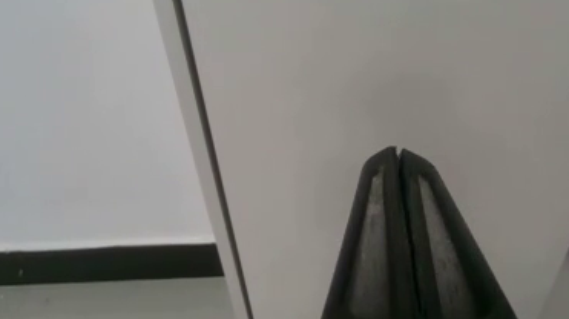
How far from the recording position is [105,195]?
2.604 feet

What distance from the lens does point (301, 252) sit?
1.300 ft

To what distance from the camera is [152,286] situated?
0.881m

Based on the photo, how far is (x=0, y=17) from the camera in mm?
630

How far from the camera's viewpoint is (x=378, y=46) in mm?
286

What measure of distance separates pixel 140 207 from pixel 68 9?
0.309 metres

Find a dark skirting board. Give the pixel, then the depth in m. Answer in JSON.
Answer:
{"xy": [37, 266], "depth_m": 0.882}

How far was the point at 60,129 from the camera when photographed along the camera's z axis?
2.374 feet

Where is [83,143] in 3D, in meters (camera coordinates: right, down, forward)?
(-0.270, -0.020, 0.734)

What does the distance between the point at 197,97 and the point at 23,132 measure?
51.3 cm

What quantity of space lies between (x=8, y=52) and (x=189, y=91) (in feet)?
1.489

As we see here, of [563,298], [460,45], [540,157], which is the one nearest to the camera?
[460,45]

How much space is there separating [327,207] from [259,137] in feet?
0.256

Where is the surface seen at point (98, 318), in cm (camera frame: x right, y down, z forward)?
(-29.5, 25.7, 84.5)

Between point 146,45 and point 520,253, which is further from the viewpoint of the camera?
point 146,45

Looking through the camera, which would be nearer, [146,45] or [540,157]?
[540,157]

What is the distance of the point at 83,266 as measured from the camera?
0.878m

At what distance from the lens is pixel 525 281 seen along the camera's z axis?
0.419 m
